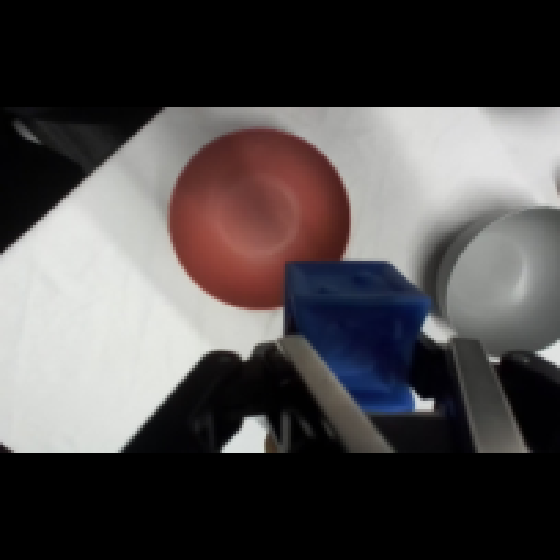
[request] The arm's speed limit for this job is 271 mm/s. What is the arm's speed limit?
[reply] The arm's speed limit is 271 mm/s.
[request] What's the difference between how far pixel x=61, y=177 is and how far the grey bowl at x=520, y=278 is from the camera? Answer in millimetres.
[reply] 690
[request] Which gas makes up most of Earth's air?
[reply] Nitrogen
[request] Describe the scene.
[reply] A gripper with dark and metallic parts holds a blue block above a white surface. A red bowl and a grey bowl sit on the surface, with the grey one partly cut off at the right edge. The area beyond the surface at the upper left is dark.
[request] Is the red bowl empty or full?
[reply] The red bowl is empty.
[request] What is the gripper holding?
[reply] The gripper is holding a blue block between its fingers.
